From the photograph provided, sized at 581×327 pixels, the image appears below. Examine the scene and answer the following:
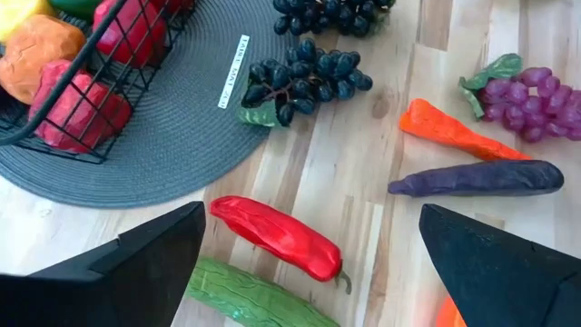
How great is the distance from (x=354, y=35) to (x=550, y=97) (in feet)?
0.69

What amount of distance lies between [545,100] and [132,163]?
1.354 ft

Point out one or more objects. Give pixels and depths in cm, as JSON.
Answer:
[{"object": "red pepper", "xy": [276, 238], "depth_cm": 25.3}]

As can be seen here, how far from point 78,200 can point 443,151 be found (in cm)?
37.1

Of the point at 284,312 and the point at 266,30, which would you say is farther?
the point at 266,30

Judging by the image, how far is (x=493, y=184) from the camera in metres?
0.28

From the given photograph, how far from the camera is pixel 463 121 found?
326mm

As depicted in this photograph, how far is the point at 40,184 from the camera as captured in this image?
0.28 meters

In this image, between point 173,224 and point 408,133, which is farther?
point 408,133

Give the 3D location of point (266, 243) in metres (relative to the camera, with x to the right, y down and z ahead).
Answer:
(-0.023, 0.068, 0.258)

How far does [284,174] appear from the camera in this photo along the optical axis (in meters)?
0.30

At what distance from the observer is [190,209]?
95 mm

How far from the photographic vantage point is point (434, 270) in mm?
279

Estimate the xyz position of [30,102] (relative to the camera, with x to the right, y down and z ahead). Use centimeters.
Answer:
(-24.0, -5.9, 26.7)

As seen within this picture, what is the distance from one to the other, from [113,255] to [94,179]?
268mm

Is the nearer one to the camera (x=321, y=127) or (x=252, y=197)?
(x=252, y=197)

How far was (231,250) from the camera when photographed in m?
0.27

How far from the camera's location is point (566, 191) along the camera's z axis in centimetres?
30.9
